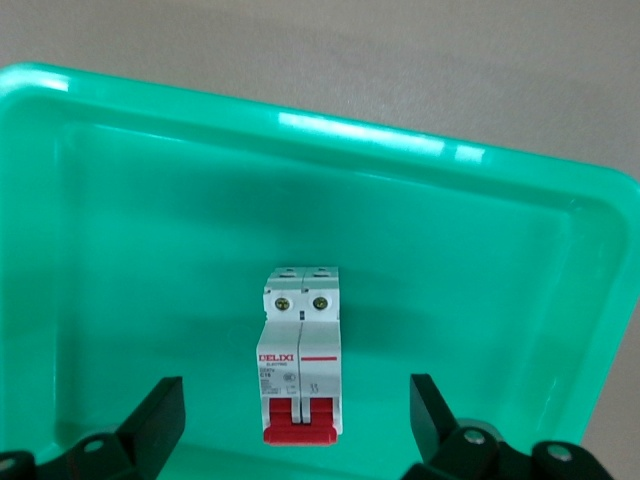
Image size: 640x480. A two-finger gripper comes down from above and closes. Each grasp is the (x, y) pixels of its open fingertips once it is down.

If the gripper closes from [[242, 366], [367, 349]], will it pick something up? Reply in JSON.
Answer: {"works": true}

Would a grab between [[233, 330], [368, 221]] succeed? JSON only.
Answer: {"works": false, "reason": "slips"}

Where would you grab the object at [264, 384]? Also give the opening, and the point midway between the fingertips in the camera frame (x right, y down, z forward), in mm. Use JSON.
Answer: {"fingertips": [[245, 345], [362, 346]], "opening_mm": 56, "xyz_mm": [-9, 50, 186]}

